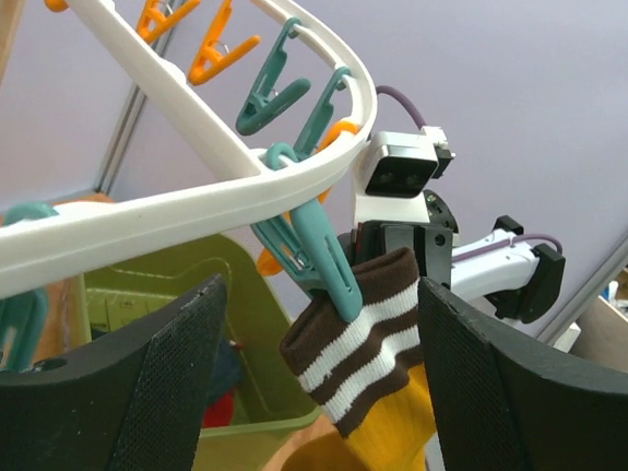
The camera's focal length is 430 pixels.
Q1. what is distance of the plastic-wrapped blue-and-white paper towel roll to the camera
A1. I can't tell, because I don't see any plastic-wrapped blue-and-white paper towel roll.

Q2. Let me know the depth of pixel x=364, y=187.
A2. around 30cm

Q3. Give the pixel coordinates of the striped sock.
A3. x=365, y=338

